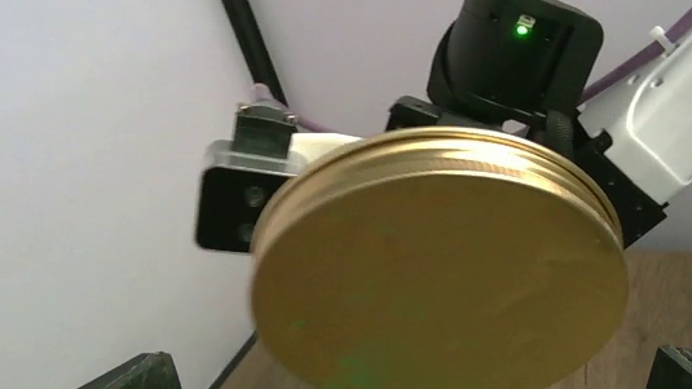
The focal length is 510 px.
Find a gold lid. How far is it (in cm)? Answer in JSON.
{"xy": [439, 265], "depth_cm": 10.6}
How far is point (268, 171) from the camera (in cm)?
20.1
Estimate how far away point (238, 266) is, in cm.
75.3
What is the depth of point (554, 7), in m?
0.235
